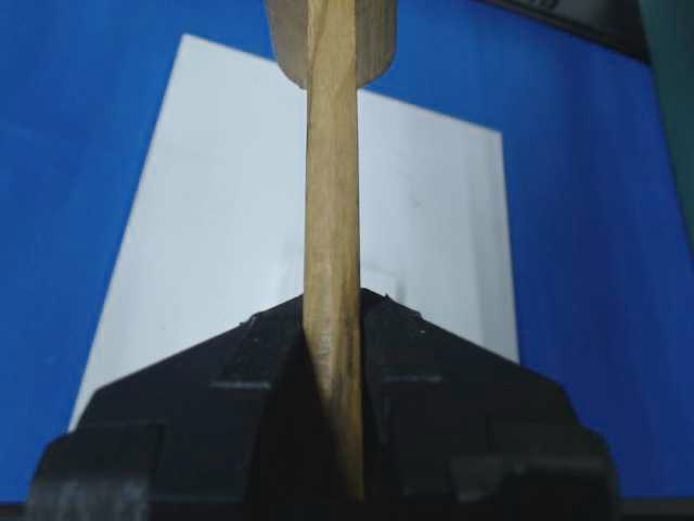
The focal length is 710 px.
**Question:** Depth of the spot at pixel (438, 356) from the viewer? Answer in cm. Just the number.
**Answer:** 9.4

**Question:** I need to know: is the spot at pixel (451, 195) nearer the camera than the spot at pixel (63, 195) is? True or false?
**Answer:** False.

**Question:** Could you work out the distance between the spot at pixel (438, 356) and the spot at pixel (451, 195)? Answer in cm. Just the number.
**Answer:** 35.2

**Question:** Of the spot at pixel (539, 484) and the spot at pixel (362, 243), which lies nearer to the camera?
**Answer:** spot at pixel (539, 484)

**Question:** Roughly how far is the spot at pixel (539, 484) from the spot at pixel (335, 46) in the actual scene? Answer in cm. Just the number.
**Answer:** 10.2

**Question:** What's the 3D distance the spot at pixel (362, 243) to the spot at pixel (560, 128)? Answer in cm. Just the number.
**Answer:** 20.3

